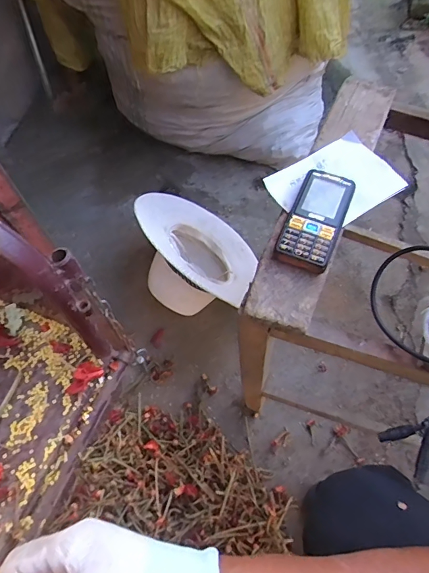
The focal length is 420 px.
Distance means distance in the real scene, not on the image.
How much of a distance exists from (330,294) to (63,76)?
988 millimetres

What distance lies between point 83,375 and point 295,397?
0.358 metres

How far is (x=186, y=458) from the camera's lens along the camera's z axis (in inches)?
28.32

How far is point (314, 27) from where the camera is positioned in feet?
2.508

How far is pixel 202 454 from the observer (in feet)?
2.337

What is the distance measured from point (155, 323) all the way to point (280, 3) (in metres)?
0.644

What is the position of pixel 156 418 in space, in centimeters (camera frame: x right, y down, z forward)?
(-10.9, 25.0, 78.9)

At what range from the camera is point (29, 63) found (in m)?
1.149

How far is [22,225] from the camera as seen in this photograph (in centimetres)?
48.6

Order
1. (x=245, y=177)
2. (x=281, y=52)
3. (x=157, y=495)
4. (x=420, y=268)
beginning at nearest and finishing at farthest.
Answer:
(x=157, y=495), (x=281, y=52), (x=420, y=268), (x=245, y=177)

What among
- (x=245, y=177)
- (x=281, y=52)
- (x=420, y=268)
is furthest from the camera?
(x=245, y=177)

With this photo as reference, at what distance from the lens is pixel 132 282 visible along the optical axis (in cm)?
94.3

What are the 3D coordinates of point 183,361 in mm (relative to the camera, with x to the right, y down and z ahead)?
(-64, 153, 850)

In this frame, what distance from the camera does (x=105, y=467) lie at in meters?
0.692

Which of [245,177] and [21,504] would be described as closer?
[21,504]

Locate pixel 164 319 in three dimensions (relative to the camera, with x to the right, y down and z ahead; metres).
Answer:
(-0.108, 0.071, 0.901)

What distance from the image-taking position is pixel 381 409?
0.781 meters

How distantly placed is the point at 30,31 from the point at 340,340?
1.183 metres

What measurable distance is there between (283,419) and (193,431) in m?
0.169

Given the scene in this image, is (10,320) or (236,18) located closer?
(10,320)

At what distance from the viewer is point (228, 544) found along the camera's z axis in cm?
63.8

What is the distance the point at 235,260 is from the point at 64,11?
29.08 inches

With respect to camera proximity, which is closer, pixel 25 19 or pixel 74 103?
pixel 25 19
